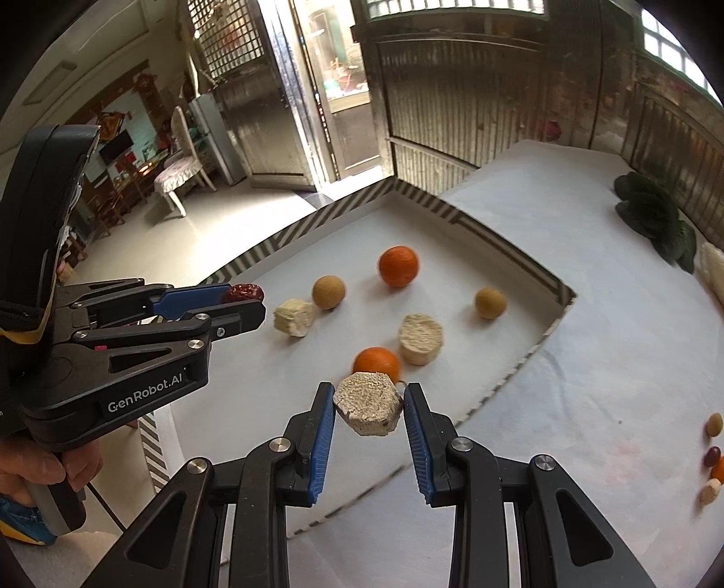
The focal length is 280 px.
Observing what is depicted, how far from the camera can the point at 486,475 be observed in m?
0.061

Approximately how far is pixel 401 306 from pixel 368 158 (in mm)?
2073

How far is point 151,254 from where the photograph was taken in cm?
193.7

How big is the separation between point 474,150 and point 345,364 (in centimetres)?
79.1

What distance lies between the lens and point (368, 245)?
0.871ft

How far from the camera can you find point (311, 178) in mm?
1764

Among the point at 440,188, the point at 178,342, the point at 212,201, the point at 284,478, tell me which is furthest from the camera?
the point at 212,201

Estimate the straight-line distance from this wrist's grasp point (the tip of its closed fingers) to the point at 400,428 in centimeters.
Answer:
5.6

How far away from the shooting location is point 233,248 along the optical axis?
164.8 cm

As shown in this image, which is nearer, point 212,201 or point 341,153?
point 341,153

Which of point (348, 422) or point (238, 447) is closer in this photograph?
point (348, 422)

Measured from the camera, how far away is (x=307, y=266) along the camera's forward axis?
0.263m

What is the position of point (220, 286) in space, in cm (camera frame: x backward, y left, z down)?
(-16.4, 9.4, -2.2)

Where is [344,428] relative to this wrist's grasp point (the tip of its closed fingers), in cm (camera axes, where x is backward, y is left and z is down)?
(-4.6, 1.4, 3.5)

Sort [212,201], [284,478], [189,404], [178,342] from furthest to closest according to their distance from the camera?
[212,201]
[189,404]
[178,342]
[284,478]

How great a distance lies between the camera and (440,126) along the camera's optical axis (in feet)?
2.325

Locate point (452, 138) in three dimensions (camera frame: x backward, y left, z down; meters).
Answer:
(-0.707, -0.275, -0.569)

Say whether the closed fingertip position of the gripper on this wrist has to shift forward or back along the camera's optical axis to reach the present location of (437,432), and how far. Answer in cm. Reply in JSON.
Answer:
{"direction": "back", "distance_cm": 4.5}

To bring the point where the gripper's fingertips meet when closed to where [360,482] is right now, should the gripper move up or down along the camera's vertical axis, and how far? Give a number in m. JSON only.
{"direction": "down", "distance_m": 0.064}

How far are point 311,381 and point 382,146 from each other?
1132mm

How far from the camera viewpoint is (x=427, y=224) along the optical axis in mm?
267

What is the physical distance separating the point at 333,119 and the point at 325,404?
1969 mm

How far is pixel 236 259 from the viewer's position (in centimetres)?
23.7

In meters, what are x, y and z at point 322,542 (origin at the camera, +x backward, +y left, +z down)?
(-0.133, 0.026, 0.140)

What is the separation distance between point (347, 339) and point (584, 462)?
203 millimetres

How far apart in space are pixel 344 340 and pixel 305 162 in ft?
6.088

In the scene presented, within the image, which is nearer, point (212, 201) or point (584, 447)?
point (584, 447)
